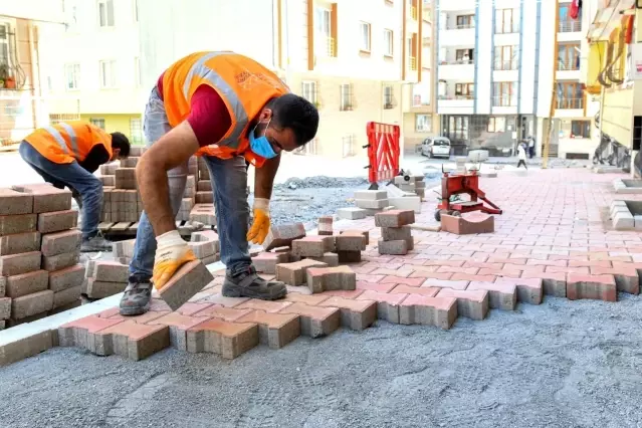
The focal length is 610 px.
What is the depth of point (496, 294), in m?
3.52
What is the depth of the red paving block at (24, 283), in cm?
331.6
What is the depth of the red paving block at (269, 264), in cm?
410.5
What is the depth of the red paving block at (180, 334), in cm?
301.0
